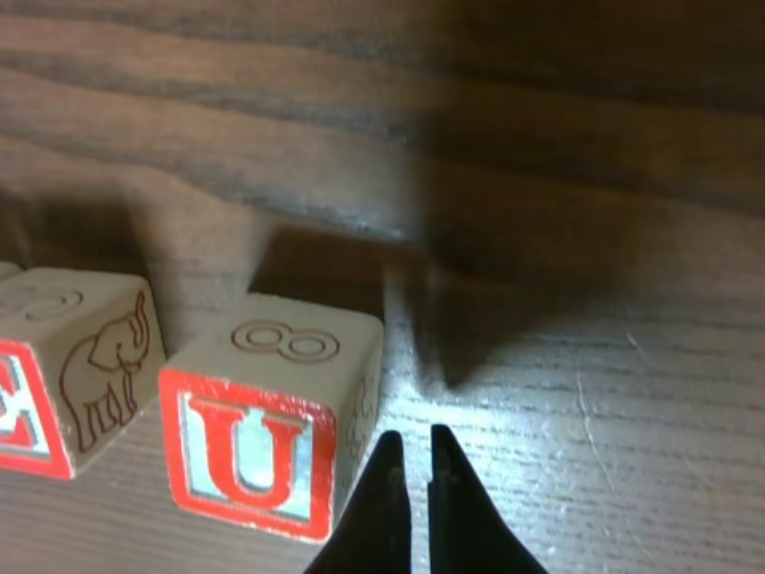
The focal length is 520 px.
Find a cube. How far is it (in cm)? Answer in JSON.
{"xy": [271, 383], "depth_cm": 8.0}
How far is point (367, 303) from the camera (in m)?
0.103
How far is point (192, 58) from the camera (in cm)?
9.1
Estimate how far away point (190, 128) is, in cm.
9.6
